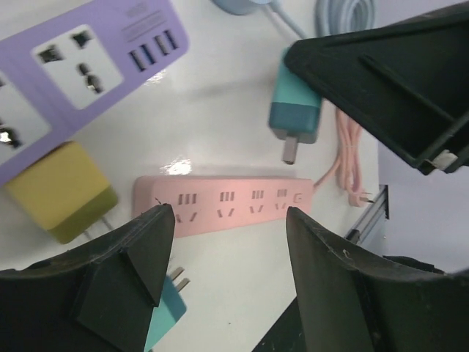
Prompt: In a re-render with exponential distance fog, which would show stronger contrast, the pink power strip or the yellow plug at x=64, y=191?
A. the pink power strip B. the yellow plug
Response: B.

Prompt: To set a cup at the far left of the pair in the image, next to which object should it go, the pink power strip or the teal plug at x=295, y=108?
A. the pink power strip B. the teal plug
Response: A.

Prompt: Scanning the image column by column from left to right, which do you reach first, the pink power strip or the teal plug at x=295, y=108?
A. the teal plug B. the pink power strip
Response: B.

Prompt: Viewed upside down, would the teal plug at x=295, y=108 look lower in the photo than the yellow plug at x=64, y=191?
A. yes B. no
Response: A.

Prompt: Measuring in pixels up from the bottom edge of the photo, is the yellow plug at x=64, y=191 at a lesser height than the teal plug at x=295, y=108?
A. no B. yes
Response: B.

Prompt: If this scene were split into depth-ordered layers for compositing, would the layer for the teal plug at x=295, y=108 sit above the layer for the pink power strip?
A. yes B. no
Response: A.

